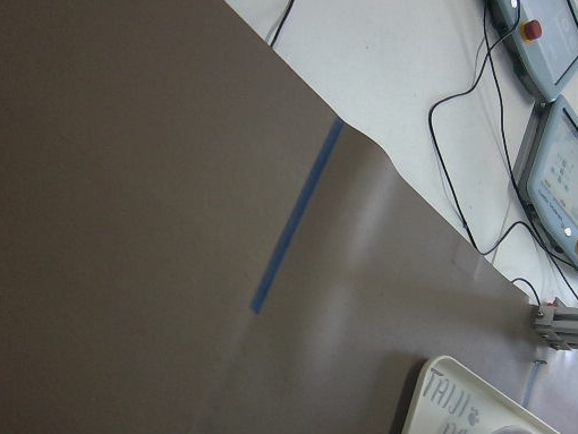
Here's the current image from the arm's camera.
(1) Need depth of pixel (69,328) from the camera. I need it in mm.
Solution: 321mm
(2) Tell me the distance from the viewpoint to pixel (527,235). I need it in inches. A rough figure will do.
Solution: 30in
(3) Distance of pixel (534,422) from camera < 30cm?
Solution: no
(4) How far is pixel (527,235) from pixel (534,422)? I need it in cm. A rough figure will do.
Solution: 27cm
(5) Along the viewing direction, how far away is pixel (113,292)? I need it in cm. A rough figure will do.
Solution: 34cm
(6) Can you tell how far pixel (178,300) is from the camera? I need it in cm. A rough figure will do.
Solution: 36cm
